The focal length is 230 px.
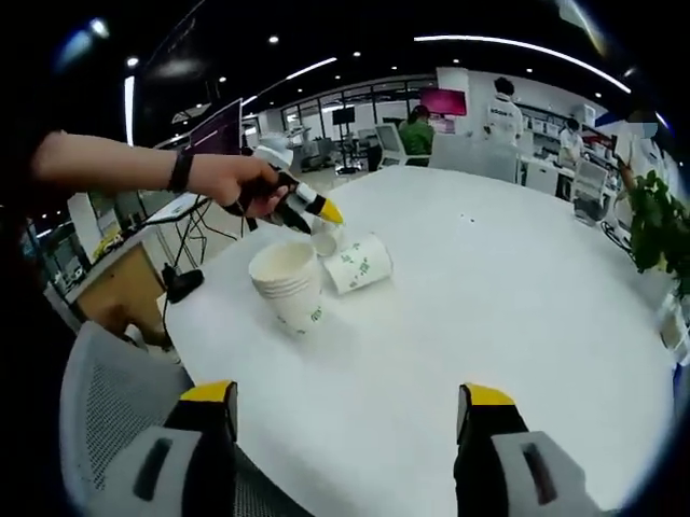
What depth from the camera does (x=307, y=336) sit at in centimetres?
27.6

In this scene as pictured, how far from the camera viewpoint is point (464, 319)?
0.853 feet

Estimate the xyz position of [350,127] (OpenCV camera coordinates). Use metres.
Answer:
(0.109, -3.575, 4.615)

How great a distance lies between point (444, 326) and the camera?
25.7 cm

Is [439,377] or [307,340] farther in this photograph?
[307,340]

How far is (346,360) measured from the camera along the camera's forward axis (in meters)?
0.242

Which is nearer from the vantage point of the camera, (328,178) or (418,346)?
(418,346)

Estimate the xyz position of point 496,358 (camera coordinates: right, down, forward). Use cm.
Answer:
(17.1, 9.4, 20.5)

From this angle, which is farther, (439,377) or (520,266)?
(520,266)

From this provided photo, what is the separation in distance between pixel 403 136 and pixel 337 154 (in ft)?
11.060

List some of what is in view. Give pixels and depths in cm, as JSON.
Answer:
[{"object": "table", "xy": [518, 323], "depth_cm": 23.4}]

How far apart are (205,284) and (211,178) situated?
10.55 inches

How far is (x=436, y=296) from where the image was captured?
0.301m

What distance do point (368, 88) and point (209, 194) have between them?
568.6 cm

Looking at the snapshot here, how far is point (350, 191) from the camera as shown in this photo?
2.461 feet

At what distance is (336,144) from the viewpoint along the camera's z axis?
467.3cm

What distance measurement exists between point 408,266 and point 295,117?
20.464 feet

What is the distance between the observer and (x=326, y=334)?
27.6cm
